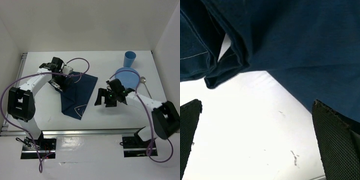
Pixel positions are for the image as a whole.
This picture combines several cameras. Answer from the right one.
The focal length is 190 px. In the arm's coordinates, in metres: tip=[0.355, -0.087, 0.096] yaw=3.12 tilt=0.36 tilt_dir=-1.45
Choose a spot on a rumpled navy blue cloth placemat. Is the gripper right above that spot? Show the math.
Rumpled navy blue cloth placemat: pixel (302, 20)
Where the gripper would land: (261, 62)
Offset right in the picture ≈ 0.040 m
Offset up in the picture ≈ 0.047 m
Picture right, in the arm's axes = (cos(yaw), sin(yaw)) = (cos(3.12), sin(3.12)) = (-1.000, 0.022)
Picture up, in the arm's axes = (-sin(yaw), cos(yaw)) = (-0.022, -1.000)
Move = offset right × picture right + offset up × picture up = 0.040 × (-1.000, 0.022) + 0.047 × (-0.022, -1.000) = (-0.041, -0.046) m
Target = tip + move = (0.355, -0.087) + (-0.041, -0.046) = (0.314, -0.133) m
Length of the move = √((-0.041)² + (-0.046)²) = 0.062 m
Lined up (within 0.02 m)? 0.062 ≥ 0.02, so no
